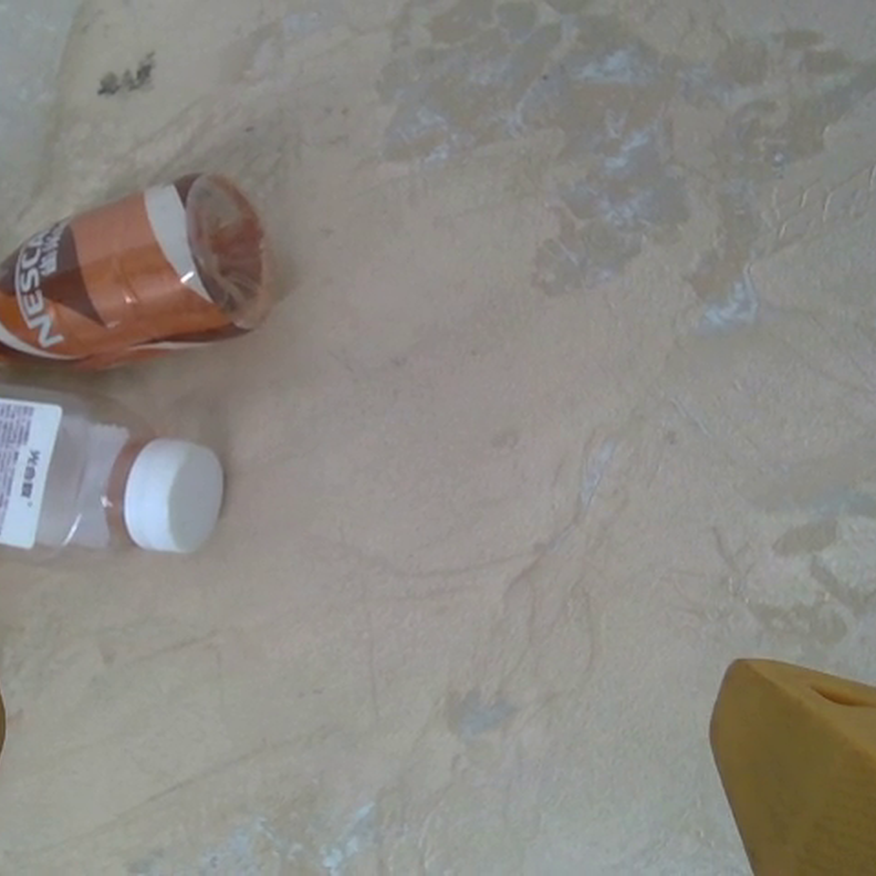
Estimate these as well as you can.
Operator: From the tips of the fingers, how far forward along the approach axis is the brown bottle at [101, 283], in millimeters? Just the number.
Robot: 169
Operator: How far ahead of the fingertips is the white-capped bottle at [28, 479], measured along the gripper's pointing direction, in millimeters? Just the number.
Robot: 153
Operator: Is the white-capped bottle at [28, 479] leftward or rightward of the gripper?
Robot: left
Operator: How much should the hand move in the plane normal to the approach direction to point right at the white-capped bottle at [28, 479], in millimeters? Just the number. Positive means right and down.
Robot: (-119, 58)
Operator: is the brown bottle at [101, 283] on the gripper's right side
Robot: nope
